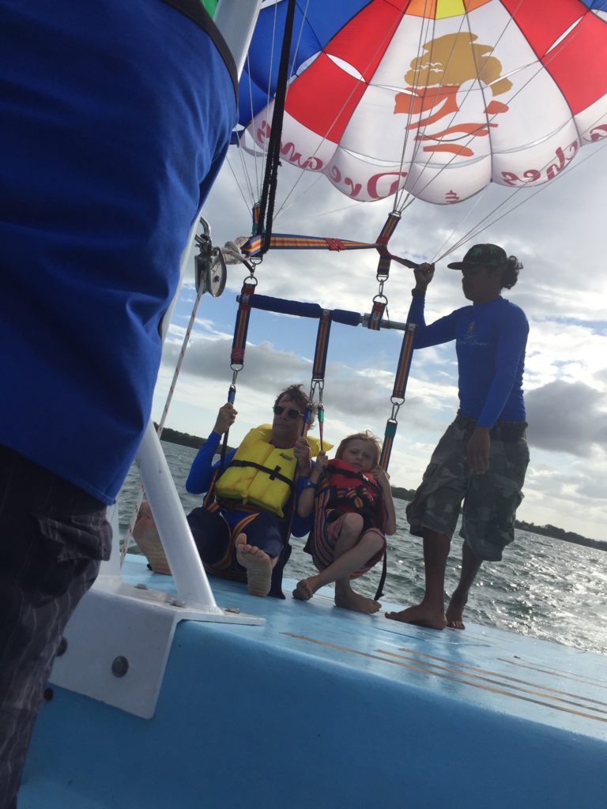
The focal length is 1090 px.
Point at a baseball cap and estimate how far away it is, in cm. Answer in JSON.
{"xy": [482, 257], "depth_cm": 481.0}
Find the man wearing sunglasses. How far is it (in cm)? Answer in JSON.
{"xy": [246, 498], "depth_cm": 476.4}
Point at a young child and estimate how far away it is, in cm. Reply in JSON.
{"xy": [346, 520], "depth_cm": 456.7}
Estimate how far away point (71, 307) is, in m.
2.29
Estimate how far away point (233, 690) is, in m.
2.82
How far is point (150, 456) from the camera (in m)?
2.97
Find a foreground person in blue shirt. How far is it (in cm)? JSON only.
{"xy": [473, 432], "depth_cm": 459.8}
